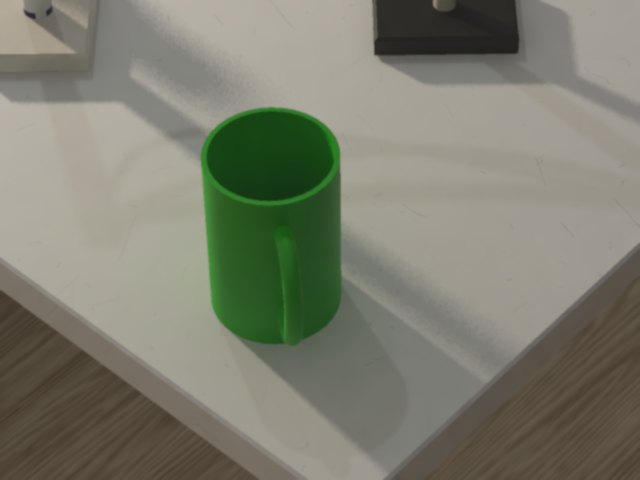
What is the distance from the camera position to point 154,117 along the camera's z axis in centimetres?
127.5

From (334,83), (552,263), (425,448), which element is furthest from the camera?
(334,83)

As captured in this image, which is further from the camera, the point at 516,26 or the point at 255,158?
the point at 516,26

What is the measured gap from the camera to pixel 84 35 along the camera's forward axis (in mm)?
1304

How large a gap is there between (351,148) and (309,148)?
127 millimetres

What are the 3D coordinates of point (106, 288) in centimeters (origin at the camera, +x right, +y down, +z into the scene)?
(-11.9, 2.7, 118.1)

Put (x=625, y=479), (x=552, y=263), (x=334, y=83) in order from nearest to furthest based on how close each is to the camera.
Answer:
1. (x=552, y=263)
2. (x=334, y=83)
3. (x=625, y=479)

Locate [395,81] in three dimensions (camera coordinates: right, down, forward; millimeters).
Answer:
(46, -97, 1295)

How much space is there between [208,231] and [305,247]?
55 millimetres

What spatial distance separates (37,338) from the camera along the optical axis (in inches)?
86.46

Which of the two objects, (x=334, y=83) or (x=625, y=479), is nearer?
(x=334, y=83)

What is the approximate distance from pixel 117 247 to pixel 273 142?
0.12 meters

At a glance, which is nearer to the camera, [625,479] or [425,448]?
[425,448]

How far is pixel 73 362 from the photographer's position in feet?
7.13

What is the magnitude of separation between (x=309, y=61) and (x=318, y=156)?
0.19 meters

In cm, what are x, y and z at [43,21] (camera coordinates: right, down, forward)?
(-17.2, -13.6, 131.4)

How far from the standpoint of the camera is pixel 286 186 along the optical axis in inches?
45.68

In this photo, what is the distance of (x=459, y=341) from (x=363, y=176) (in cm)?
13.7

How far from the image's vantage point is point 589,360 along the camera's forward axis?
85.34 inches

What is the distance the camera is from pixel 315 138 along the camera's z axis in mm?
1121

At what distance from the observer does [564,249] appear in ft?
3.93

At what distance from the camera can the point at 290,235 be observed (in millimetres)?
1078

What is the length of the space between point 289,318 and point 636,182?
0.26 metres
